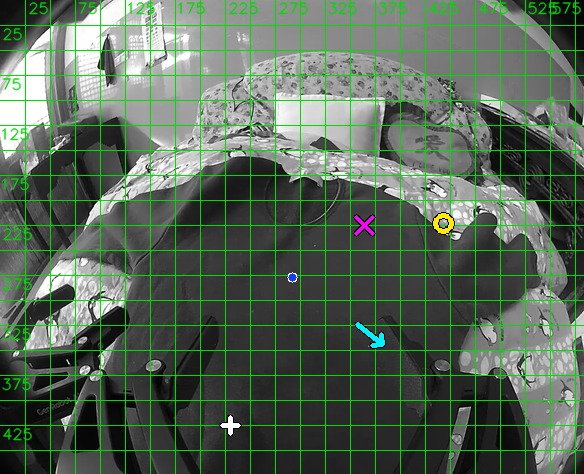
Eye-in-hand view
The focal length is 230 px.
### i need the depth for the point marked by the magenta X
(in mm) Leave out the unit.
256

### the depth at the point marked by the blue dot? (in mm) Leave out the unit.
224

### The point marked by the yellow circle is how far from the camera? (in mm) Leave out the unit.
293

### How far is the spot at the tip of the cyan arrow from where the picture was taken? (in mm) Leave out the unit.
105

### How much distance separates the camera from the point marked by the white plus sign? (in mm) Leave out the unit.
139

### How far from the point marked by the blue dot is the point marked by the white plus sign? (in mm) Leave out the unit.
151

